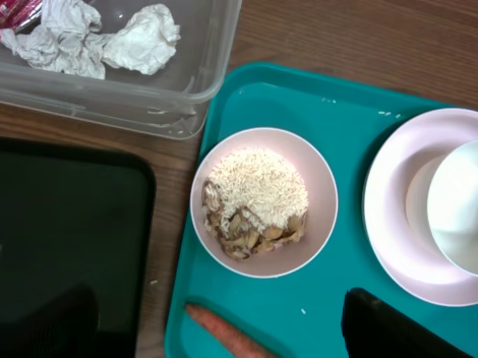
remaining end effector advance to the bowl at (280,262) (inches):
5.9
claw tip to the red wrapper at (9,15) distance (inches):
11.0
tool tip to the carrot at (231,340) along axis (inches):
5.0
TCP aim correction toward the carrot at (231,340) (inches):
0.3 right, then 6.9 down
lateral gap from the gripper to the teal tray at (318,106) (inches):
3.7 right
